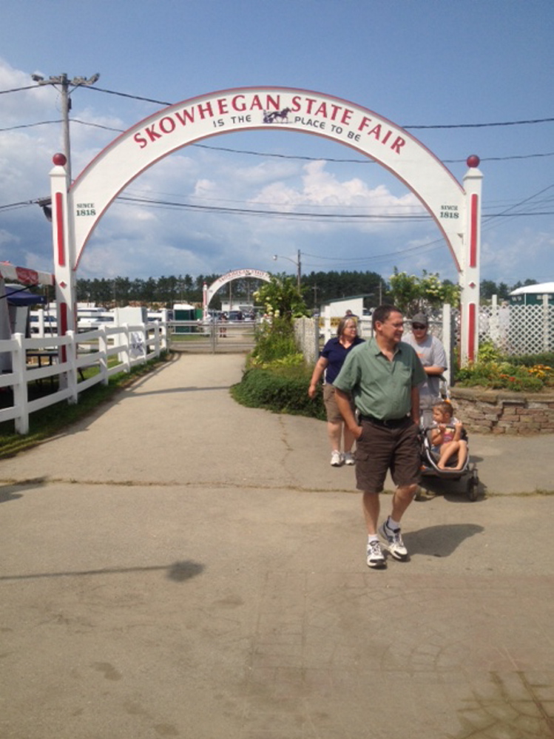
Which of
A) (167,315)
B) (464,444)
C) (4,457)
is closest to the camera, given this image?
(464,444)

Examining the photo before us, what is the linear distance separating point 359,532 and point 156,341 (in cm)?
1575

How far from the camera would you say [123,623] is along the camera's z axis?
4.00m

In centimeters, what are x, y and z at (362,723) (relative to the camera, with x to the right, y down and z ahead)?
(39, 160, 308)

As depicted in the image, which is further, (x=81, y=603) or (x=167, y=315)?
(x=167, y=315)

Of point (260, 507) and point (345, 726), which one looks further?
point (260, 507)

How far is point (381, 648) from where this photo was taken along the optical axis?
3.76 meters

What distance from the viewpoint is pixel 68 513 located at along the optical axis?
6.09 metres

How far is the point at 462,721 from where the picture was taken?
3084 millimetres

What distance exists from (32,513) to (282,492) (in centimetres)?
239

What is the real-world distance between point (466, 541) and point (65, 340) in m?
7.83

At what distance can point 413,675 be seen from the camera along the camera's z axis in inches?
137

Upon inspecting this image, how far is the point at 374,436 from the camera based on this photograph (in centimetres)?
489

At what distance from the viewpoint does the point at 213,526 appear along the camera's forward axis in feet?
19.0

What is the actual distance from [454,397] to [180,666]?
806cm

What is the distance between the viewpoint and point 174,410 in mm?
11188

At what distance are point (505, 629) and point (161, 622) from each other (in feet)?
6.60

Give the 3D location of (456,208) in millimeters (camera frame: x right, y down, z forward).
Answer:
(3263, -2914, 12367)

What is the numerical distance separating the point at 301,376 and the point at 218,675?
8536 millimetres

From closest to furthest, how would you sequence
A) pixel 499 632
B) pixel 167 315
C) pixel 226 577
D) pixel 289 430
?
1. pixel 499 632
2. pixel 226 577
3. pixel 289 430
4. pixel 167 315

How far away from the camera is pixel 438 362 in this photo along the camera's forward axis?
7.21 metres

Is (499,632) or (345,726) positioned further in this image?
(499,632)

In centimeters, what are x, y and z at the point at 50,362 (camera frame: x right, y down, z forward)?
(-481, -14, 1448)
